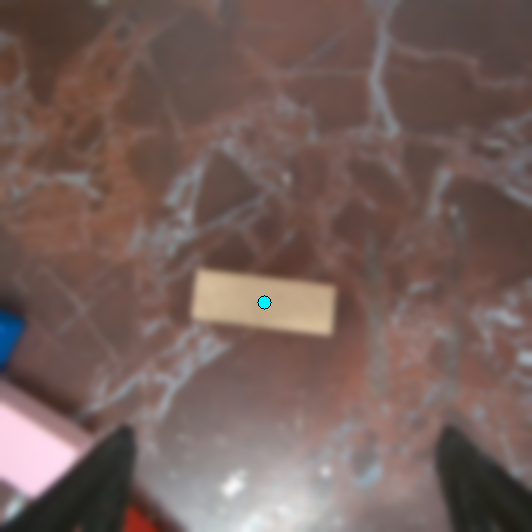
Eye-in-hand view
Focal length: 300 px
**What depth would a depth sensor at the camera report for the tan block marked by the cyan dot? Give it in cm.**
~16.1 cm

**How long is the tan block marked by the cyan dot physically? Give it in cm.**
~7.6 cm

